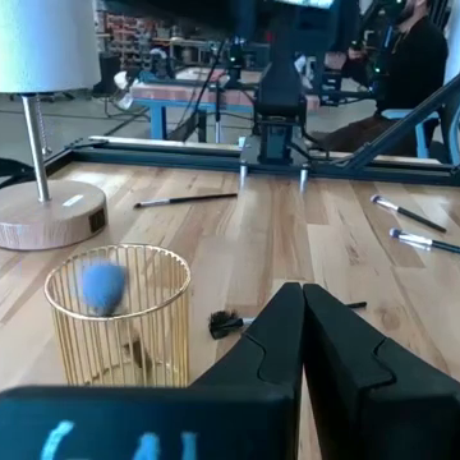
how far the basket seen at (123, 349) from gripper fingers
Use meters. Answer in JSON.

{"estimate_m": 0.147}

